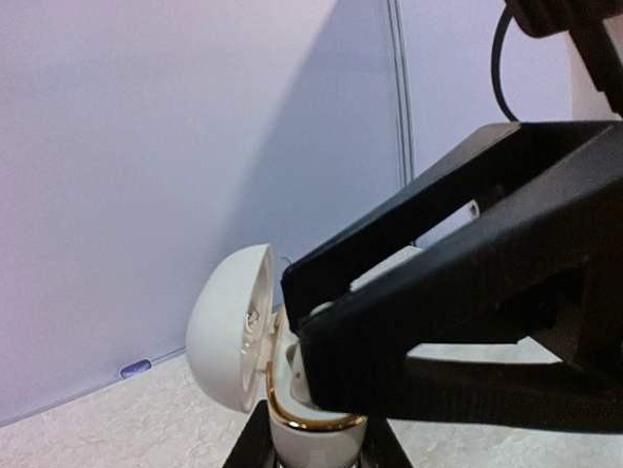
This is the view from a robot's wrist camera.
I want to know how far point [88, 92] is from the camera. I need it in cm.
Approximately 45 centimetres.

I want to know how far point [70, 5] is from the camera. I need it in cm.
Approximately 39 centimetres.

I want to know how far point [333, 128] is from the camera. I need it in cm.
Approximately 78 centimetres.

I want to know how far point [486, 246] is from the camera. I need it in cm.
Approximately 5 centimetres.

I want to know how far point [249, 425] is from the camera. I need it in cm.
Approximately 8 centimetres.

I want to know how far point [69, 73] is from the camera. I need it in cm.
Approximately 42 centimetres.

